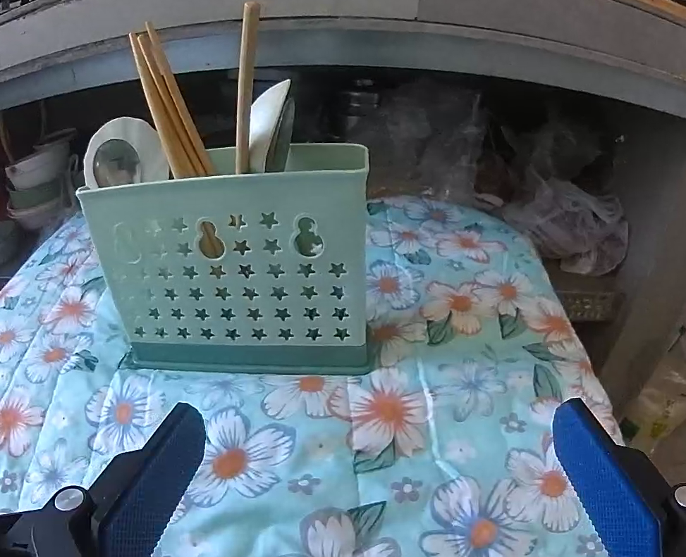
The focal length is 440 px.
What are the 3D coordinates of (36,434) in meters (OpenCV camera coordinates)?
(-0.221, 0.107, 0.237)

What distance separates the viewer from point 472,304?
13.62 inches

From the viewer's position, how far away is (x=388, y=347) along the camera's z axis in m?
0.306

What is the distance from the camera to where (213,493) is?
213mm

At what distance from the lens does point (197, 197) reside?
0.756ft

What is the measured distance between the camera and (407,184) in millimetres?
596

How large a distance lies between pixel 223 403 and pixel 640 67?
1.504ft

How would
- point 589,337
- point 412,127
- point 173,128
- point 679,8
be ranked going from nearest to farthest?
point 173,128
point 679,8
point 412,127
point 589,337

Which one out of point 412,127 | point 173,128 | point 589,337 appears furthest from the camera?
point 589,337

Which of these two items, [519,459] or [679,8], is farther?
[679,8]

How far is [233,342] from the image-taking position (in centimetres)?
28.7

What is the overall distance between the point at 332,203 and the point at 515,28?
9.66 inches

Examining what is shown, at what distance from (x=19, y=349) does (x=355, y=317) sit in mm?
294

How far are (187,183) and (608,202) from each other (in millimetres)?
614

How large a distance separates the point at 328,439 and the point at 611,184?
609 millimetres

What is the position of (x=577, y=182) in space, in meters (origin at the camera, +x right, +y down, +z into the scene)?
(0.373, -0.157, 0.610)

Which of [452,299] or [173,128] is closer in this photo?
[173,128]

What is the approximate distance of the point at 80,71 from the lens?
1.257 ft

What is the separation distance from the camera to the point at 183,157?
26.8 cm

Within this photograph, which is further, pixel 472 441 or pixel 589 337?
pixel 589 337

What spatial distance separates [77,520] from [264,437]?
0.189m

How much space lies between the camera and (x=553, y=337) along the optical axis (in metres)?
0.325

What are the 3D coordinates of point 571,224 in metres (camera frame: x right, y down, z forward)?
(0.343, -0.083, 0.588)
